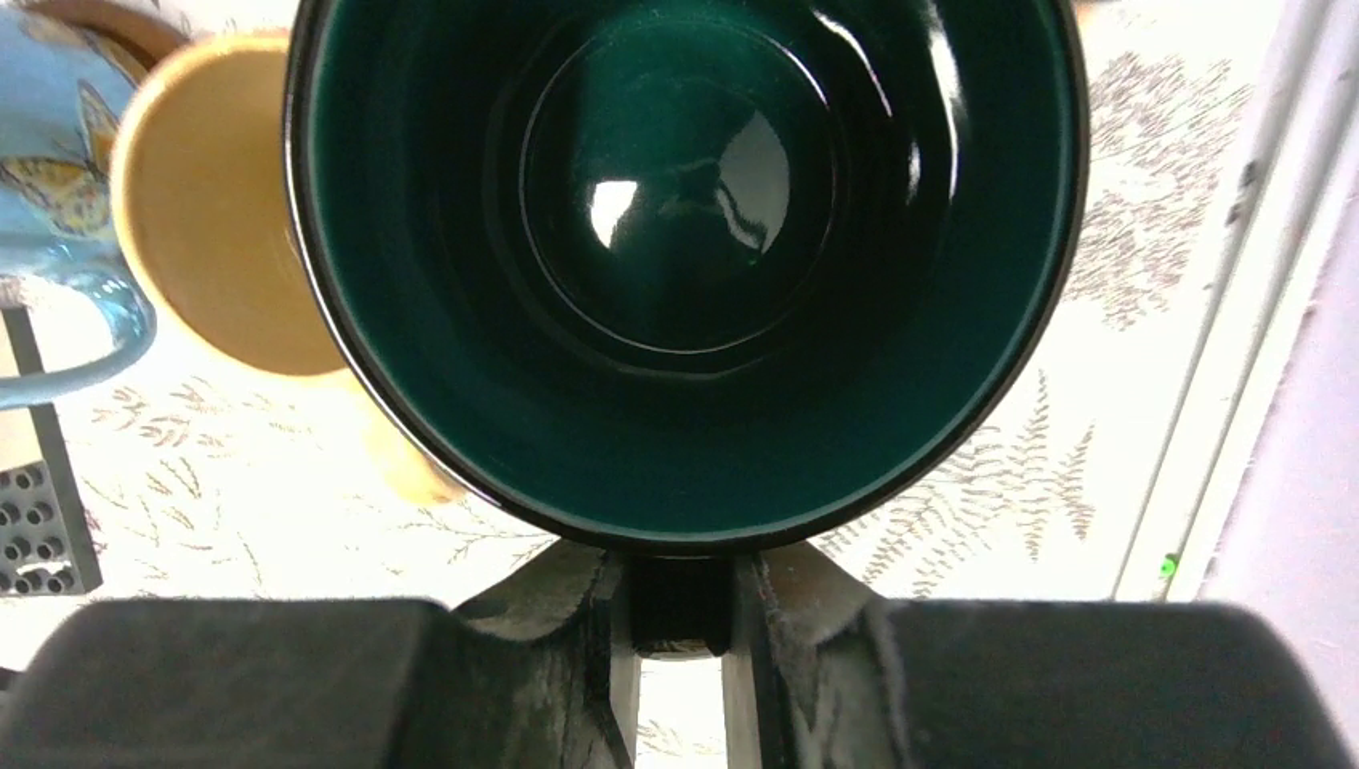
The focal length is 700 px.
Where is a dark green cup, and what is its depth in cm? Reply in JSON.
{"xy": [686, 220], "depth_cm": 15.3}
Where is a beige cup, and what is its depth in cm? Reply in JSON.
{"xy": [196, 169], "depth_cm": 18.0}
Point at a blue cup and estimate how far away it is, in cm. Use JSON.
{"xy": [68, 72], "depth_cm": 21.2}
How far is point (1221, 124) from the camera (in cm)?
22.3
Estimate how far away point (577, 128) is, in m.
0.146
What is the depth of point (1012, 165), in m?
0.103
